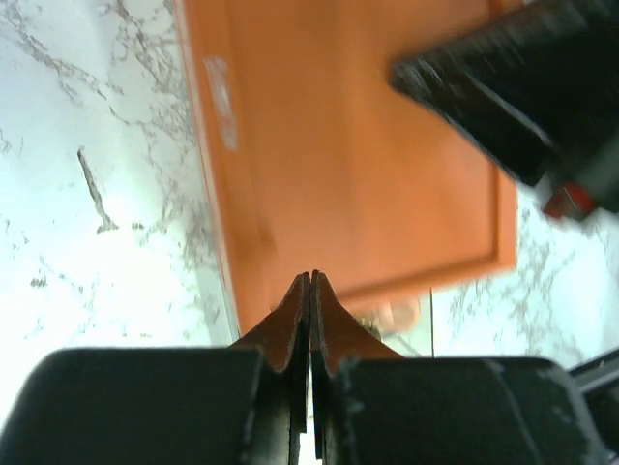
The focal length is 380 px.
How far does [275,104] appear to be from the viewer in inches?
6.43

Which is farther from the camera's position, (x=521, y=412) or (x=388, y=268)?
(x=388, y=268)

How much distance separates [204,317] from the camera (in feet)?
1.048

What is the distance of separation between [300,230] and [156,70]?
184mm

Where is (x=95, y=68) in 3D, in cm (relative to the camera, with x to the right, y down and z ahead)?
(-15.1, -11.4, 25.9)

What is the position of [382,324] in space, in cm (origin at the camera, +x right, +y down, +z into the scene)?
(6.1, 8.1, 34.5)

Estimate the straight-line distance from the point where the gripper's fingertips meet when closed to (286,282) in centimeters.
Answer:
3.4

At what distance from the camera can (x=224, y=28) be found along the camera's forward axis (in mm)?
149

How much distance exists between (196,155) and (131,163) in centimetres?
4.7

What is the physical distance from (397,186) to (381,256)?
0.119 ft

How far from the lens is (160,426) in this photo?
3.0 cm

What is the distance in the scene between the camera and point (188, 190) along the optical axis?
29.5 centimetres

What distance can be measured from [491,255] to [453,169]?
57 millimetres

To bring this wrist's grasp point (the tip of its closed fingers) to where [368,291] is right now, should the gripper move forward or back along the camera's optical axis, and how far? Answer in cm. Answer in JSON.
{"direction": "forward", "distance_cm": 4.7}

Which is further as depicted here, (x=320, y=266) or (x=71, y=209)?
(x=71, y=209)

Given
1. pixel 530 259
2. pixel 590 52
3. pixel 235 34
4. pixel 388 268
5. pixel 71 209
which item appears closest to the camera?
pixel 590 52

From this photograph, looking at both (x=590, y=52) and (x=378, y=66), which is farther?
(x=378, y=66)

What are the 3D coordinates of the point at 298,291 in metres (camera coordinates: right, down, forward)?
(-0.006, 0.019, 0.125)

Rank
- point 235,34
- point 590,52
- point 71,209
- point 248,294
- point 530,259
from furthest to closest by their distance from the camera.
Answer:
point 530,259, point 71,209, point 248,294, point 235,34, point 590,52

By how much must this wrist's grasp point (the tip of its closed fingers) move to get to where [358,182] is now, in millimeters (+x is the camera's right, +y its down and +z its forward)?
(22, -43, 34)

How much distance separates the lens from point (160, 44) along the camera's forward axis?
26.9 cm

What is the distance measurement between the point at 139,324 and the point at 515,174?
0.285 meters

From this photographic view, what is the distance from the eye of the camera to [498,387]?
0.032 metres

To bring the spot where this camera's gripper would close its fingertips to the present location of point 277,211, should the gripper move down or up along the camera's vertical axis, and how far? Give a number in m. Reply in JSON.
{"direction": "up", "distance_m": 0.029}

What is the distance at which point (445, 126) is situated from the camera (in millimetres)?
193

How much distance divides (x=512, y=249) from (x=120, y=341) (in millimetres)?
292

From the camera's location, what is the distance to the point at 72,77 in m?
0.256
